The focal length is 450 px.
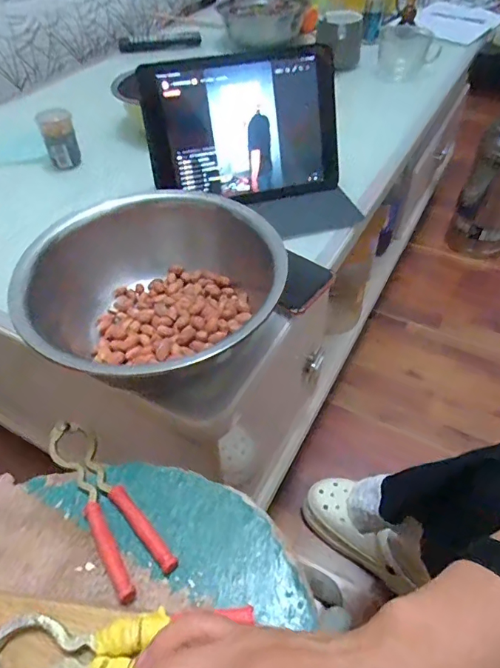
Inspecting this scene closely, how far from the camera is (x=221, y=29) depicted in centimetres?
103.0

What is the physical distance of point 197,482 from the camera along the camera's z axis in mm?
359

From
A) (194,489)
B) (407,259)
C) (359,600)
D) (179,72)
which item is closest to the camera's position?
(194,489)

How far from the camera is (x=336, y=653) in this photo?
0.21 m

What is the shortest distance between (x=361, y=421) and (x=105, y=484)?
2.105ft

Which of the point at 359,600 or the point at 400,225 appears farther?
the point at 400,225

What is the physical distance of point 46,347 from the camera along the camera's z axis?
335mm

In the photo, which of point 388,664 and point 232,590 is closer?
point 388,664

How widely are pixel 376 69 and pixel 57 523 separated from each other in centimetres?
95.9

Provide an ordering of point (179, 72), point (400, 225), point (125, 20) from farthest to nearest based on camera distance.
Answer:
point (125, 20) → point (400, 225) → point (179, 72)

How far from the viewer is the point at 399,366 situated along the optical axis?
99.9 centimetres

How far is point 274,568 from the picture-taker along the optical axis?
31.5 centimetres

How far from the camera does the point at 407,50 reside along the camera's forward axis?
86.1cm

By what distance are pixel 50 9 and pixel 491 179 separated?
1.53 m

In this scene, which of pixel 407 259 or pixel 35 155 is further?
pixel 407 259

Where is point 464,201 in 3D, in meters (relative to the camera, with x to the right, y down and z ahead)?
(0.569, -0.351, 1.210)

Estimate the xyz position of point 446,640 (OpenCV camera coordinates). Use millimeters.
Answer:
(91, 142, 211)

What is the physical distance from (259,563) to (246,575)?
1.2 centimetres

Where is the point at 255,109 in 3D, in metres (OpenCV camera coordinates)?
(0.007, -0.279, 0.567)

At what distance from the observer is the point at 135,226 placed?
472 millimetres

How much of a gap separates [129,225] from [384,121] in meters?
0.79

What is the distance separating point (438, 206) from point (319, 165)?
0.92 metres

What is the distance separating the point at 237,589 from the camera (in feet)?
1.01
